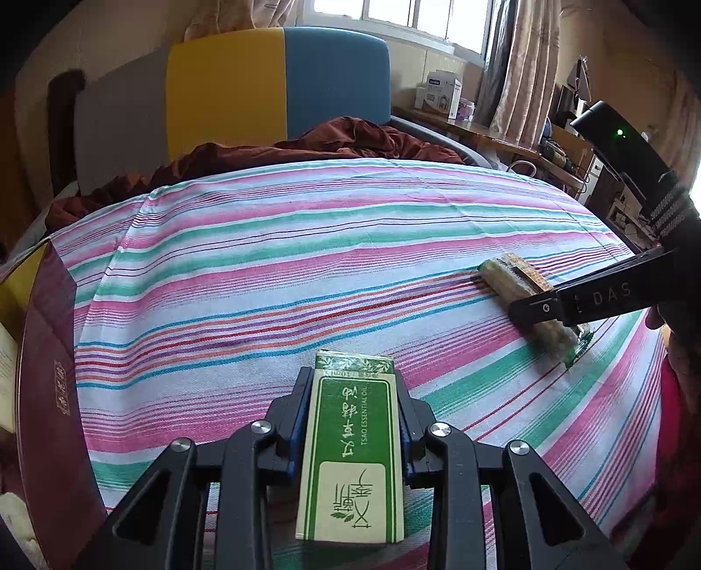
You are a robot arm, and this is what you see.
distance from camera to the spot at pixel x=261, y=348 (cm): 13.3
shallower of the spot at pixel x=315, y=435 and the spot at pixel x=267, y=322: spot at pixel x=315, y=435
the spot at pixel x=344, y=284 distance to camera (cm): 17.2
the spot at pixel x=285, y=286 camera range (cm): 16.6
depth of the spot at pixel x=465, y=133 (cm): 72.2
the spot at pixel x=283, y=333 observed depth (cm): 14.1
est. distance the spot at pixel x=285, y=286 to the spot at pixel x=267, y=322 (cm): 3.1
